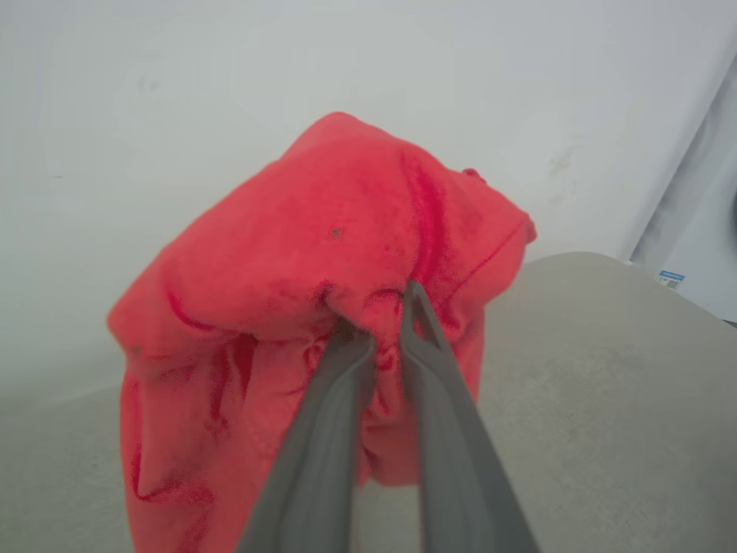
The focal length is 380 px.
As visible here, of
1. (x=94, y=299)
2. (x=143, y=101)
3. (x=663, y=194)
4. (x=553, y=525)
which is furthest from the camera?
(x=663, y=194)

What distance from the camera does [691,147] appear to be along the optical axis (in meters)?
0.861

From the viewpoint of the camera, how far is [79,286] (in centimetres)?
49.4

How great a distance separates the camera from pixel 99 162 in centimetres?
42.6

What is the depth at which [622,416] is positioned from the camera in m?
0.370

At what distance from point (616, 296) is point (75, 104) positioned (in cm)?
74.2

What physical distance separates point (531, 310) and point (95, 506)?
0.503 meters

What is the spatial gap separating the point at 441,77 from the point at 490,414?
44.7 centimetres

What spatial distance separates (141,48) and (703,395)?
729 mm

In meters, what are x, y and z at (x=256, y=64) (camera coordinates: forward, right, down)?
(0.428, -0.127, -0.240)

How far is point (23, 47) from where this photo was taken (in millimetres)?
350

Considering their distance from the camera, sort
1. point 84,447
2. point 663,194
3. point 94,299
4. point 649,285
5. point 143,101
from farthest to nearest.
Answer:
point 663,194 > point 649,285 > point 94,299 > point 143,101 > point 84,447

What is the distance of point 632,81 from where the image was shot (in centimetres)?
66.5

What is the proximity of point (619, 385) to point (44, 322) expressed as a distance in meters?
0.709

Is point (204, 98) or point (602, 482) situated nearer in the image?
point (602, 482)

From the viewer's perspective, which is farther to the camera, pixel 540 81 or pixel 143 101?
pixel 540 81

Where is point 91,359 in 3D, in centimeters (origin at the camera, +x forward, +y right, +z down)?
(55.8, -38.9, 11.7)

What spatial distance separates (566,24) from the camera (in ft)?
1.787

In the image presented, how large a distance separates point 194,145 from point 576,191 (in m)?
0.728

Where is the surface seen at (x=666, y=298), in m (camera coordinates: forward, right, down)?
(0.575, 0.495, 0.037)

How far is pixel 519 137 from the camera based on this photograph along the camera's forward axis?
62.8 cm

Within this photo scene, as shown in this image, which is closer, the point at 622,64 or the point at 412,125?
the point at 412,125

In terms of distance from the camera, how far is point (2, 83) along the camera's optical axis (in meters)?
0.359
